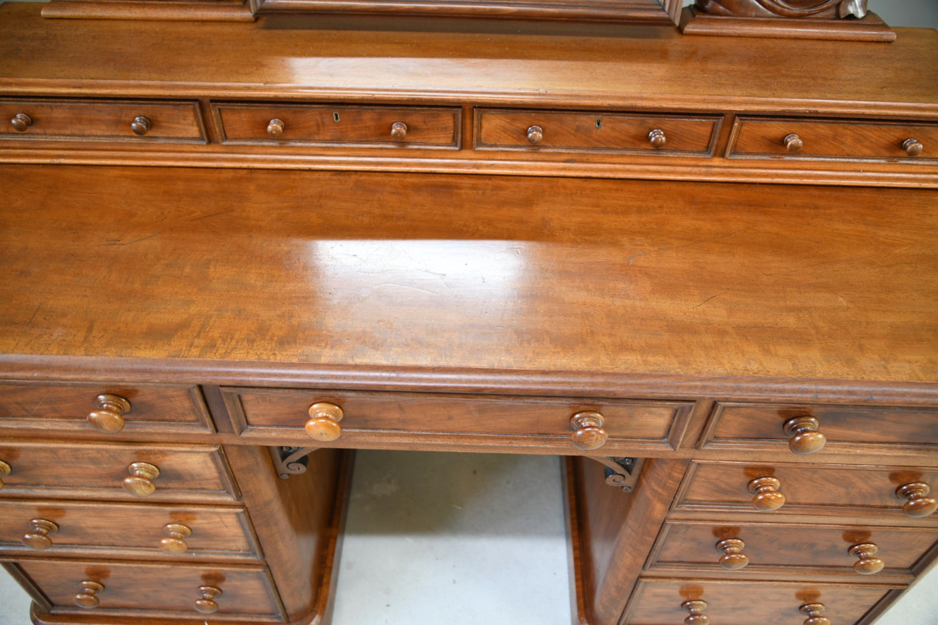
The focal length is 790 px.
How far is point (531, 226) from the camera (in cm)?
97.5
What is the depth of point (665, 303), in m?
0.876
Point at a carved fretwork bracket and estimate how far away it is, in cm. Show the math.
Position in the image: (621, 471)
Edges: (587, 457), (638, 477)
Apparent size = √((638 − 587)² + (477 − 457)²) = 55 px
True size ≈ 7.0 cm
Distance from the camera = focal length × true size ÷ apparent size = 790 × 7.0 ÷ 55 = 100.5 cm
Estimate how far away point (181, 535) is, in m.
1.042
